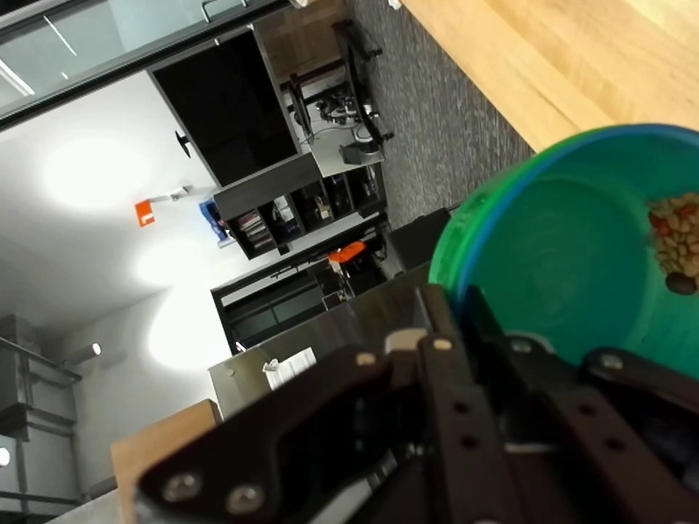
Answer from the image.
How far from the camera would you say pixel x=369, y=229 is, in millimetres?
about 5159 millimetres
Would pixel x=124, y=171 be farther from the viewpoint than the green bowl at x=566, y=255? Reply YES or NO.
YES
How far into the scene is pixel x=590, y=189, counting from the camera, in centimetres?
about 19.4 centimetres
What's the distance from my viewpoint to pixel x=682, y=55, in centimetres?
about 27.8 centimetres
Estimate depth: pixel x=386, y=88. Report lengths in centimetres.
about 370.9 centimetres
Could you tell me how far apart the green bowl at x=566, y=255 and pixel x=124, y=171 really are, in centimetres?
about 441.4 centimetres
